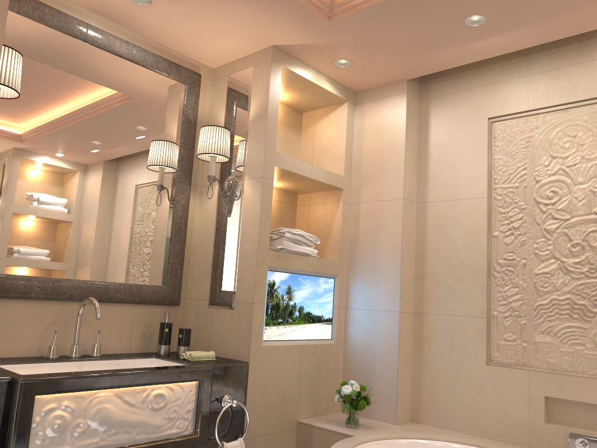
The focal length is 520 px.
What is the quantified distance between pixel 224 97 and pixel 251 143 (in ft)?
1.34

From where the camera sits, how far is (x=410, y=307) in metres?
2.95

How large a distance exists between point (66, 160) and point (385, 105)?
1.82 meters

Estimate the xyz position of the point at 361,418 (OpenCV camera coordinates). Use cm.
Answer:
(35, 109, 289)

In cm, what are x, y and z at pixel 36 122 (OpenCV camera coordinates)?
(-116, -45, 228)

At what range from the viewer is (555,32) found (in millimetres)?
2461

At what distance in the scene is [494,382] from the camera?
2.61 metres

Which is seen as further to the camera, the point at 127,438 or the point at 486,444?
the point at 486,444

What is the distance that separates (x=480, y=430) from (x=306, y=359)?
0.95 meters

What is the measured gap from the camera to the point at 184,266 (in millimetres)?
2848

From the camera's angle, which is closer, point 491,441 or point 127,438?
point 127,438

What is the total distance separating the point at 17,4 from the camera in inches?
87.8

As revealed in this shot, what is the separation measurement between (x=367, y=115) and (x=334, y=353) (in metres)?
1.46

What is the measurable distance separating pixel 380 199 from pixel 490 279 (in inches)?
30.0

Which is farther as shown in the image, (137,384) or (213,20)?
(213,20)

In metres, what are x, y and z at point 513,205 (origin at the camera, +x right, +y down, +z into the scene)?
(1.13, -0.10, 2.71)

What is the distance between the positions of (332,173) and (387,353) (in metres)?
1.08

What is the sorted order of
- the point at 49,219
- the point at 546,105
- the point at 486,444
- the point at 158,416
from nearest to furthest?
the point at 158,416
the point at 49,219
the point at 486,444
the point at 546,105

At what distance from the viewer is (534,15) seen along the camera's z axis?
233cm

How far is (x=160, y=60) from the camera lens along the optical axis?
276 centimetres

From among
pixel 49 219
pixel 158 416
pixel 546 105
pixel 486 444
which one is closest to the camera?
pixel 158 416

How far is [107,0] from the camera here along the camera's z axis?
2421 millimetres

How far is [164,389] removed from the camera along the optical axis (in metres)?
2.12
